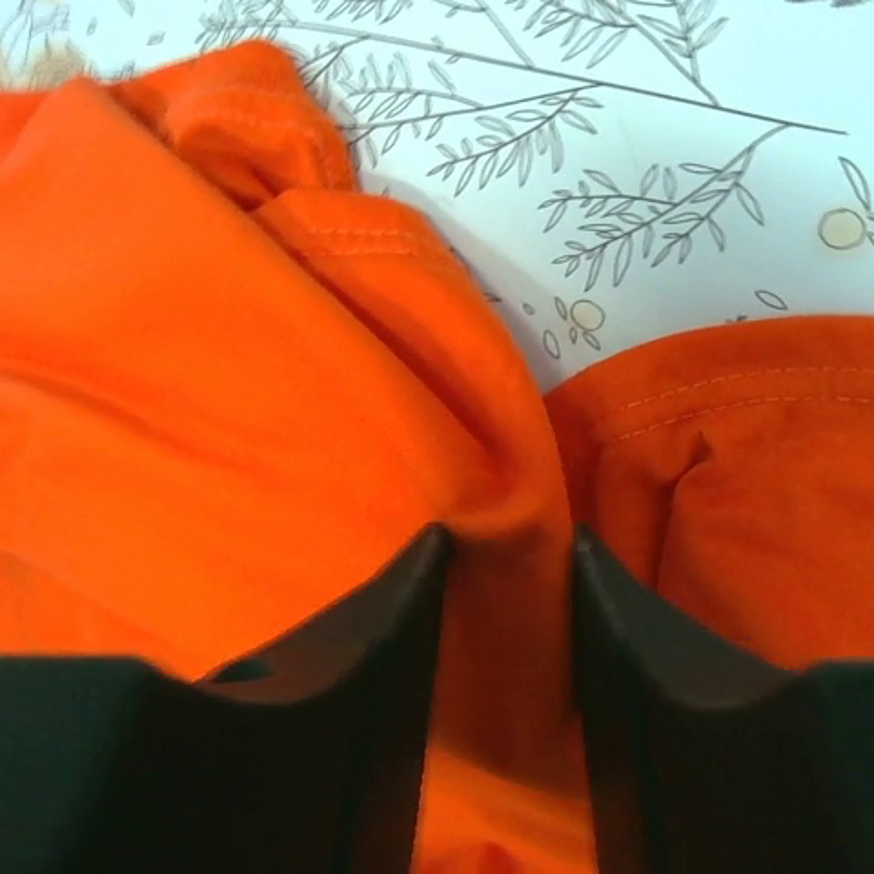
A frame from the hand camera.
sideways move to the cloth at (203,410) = left 71 mm
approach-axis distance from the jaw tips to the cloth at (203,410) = 31 mm
